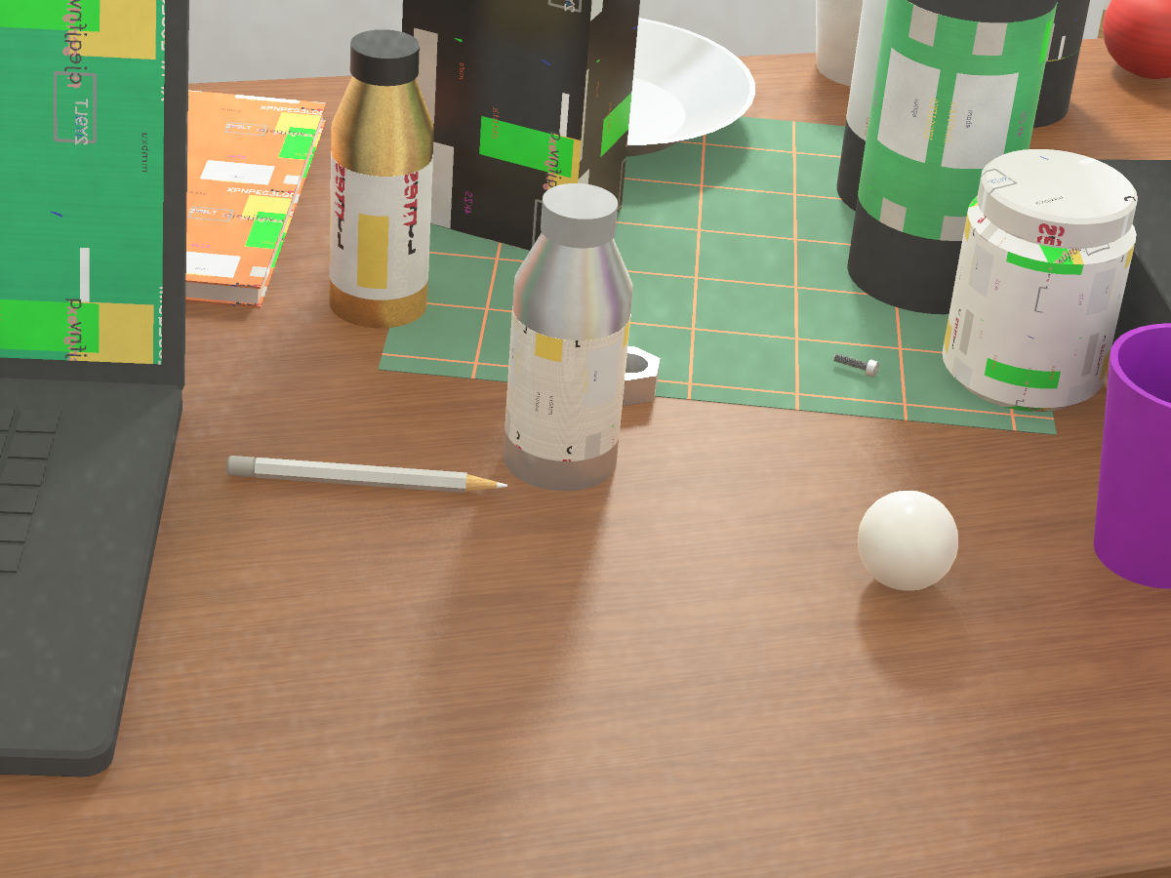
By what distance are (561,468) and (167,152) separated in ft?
0.688

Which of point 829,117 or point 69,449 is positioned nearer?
point 69,449

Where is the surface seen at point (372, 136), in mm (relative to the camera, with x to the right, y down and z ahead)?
(-93, -132, 1039)

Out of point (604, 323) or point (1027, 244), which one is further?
point (1027, 244)

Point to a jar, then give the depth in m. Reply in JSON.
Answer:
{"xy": [1040, 279], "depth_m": 1.028}

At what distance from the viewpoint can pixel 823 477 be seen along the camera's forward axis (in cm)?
101.6

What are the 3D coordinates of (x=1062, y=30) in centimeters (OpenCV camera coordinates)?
(25.7, -22.0, 128.8)

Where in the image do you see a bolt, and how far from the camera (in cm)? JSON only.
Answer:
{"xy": [858, 364], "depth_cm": 108.6}

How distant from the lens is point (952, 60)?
106.7 centimetres

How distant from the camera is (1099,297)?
3.402 feet

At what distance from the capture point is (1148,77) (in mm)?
1374

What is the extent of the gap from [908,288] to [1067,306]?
0.374 ft

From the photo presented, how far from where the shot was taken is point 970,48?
1.062m

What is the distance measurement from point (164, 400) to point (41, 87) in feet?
0.456

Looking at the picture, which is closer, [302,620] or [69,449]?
[302,620]

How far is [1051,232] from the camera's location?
1.018 m

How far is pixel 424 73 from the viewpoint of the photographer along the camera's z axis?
113.3cm

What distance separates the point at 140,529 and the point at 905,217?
0.397m

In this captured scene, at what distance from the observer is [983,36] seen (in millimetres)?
1058
